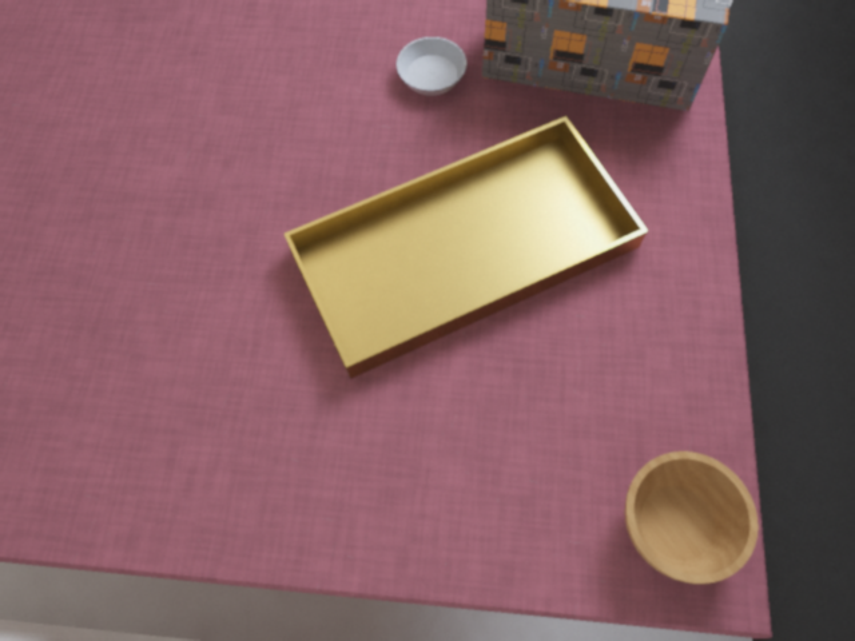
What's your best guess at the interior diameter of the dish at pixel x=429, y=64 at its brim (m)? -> 0.061
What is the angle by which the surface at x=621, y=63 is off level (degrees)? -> 90
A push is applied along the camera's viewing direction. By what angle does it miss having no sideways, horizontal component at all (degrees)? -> 24
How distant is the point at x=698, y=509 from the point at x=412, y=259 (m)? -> 0.287
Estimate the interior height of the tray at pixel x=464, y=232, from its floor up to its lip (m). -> 0.023
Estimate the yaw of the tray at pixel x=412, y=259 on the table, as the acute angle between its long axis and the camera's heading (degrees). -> 68
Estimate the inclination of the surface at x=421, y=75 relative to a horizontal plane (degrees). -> 0
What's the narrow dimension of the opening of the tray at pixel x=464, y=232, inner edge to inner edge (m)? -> 0.122
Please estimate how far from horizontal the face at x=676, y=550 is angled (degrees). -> 0
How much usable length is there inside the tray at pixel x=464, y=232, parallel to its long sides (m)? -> 0.255
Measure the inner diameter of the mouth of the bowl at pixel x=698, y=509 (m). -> 0.075
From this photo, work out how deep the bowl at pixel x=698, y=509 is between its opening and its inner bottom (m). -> 0.032
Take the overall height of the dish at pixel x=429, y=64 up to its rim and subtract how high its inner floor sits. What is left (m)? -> 0.015
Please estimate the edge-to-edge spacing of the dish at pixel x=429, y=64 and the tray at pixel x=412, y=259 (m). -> 0.084
